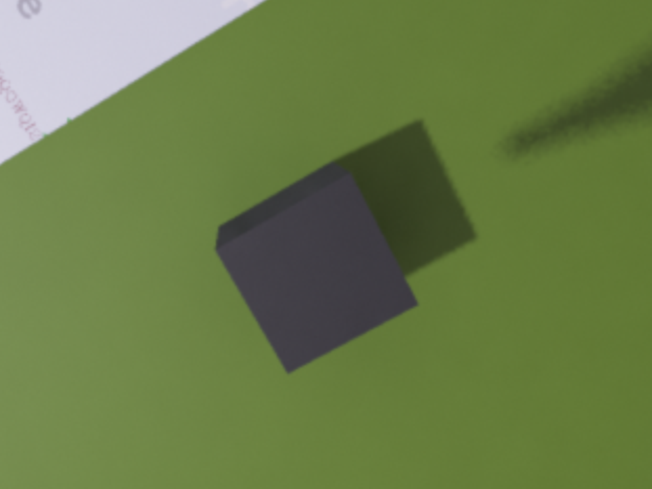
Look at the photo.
What's the distance from my viewpoint to the block seen at (313,267)? A rough figure will do.
Answer: approx. 10 inches
Distance of the surface at (328,416) from the lens? A rough figure will do.
Answer: approx. 13 inches
What distance is there between the block seen at (313,267) and the surface at (529,280)? A rough figure will do.
Answer: approx. 4 inches
Distance of the surface at (395,116) from the lens? A rough figure will do.
Answer: approx. 12 inches
